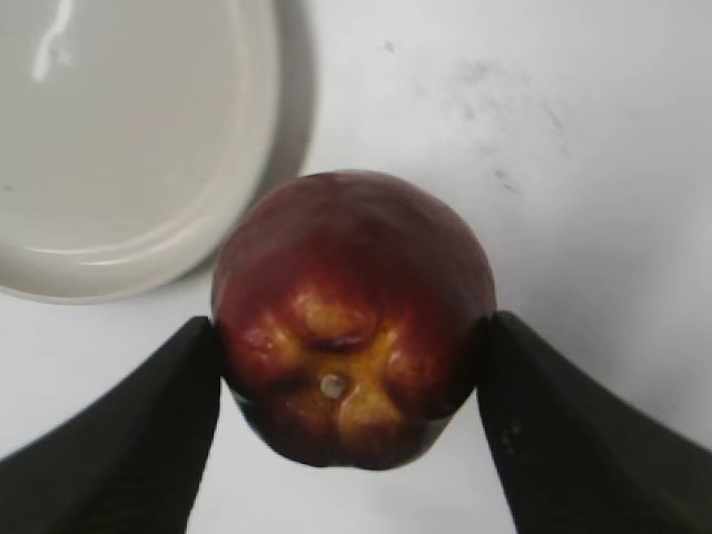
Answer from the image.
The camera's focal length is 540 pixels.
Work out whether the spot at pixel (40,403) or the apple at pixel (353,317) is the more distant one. the spot at pixel (40,403)
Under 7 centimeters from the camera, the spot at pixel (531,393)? no
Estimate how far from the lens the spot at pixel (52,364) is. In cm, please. 28.5 centimeters
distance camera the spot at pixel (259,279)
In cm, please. 10.5 centimeters
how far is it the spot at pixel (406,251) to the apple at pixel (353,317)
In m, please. 0.018 meters
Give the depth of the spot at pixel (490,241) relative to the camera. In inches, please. 9.0 inches
